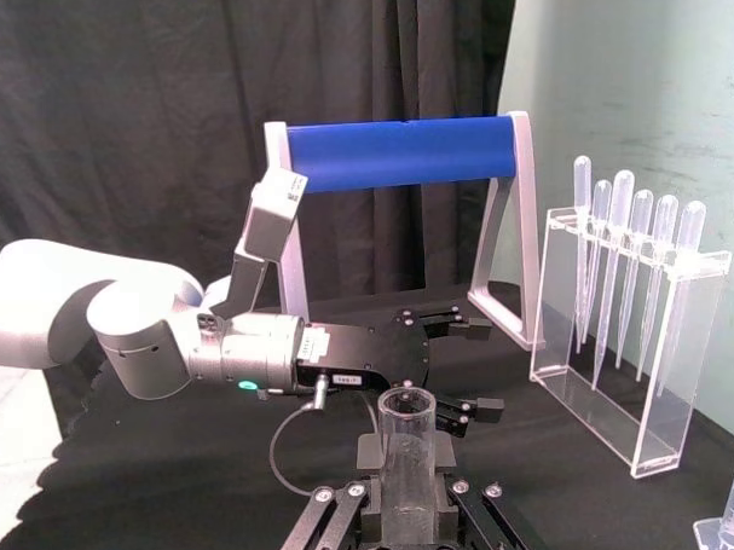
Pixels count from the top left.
### How much farther into the scene does the spot at (552,178) lie than the spot at (102,283)?
The gap is 768 millimetres.

### Tell me the distance from the viewpoint to the spot at (27,311).
The camera is 319 millimetres from the spot at (27,311).

### Find the depth of the spot at (532,412).
465 millimetres.

### distance from camera to the spot at (578,206)?
It's 443 millimetres away.

### Depth check: which is nearer the camera, the spot at (526,186) or the spot at (194,440)?
That's the spot at (194,440).

### Length of the straight line joining the spot at (102,283) and the spot at (532,412)?
About 397 millimetres apart.

### Checking: how far is the spot at (194,440) from the spot at (27,311)?
200 millimetres or so.

### Kindly provide the distance between the spot at (578,206) and the spot at (552,178).
~728 millimetres

